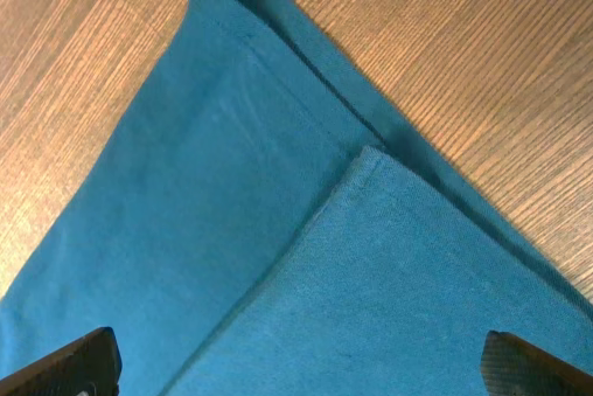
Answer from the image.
For the TCP to reach the blue fabric located at <255, 117>, what translation is needed in the TCP frame? Measure in centimetres. Format: JSON Count right and up and forward as positive. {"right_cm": -3.5, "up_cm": 2.5, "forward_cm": 16.6}
